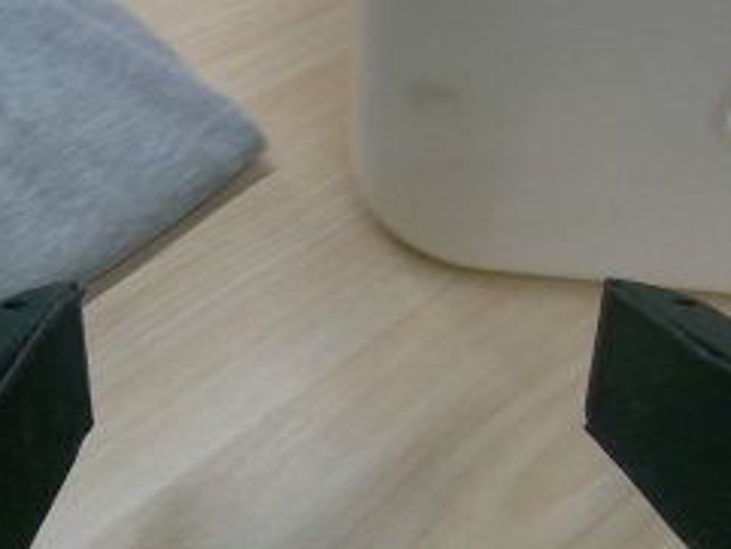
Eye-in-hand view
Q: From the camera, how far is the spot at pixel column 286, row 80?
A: From where the picture was taken, the spot at pixel column 286, row 80 is about 7.5 inches away.
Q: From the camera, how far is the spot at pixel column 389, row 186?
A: From where the picture was taken, the spot at pixel column 389, row 186 is about 6.2 inches away.
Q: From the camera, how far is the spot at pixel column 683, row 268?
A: From where the picture was taken, the spot at pixel column 683, row 268 is about 6.3 inches away.
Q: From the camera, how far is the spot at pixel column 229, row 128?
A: From where the picture was taken, the spot at pixel column 229, row 128 is about 6.5 inches away.
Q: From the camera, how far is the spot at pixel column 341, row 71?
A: From where the picture was taken, the spot at pixel column 341, row 71 is about 7.7 inches away.
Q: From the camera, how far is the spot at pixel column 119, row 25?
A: From where the picture was taken, the spot at pixel column 119, row 25 is about 7.3 inches away.
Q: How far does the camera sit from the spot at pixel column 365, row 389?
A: Looking through the camera, the spot at pixel column 365, row 389 is about 5.4 inches away.
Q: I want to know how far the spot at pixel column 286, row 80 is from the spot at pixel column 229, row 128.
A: As the crow flies, the spot at pixel column 286, row 80 to the spot at pixel column 229, row 128 is 1.4 inches.
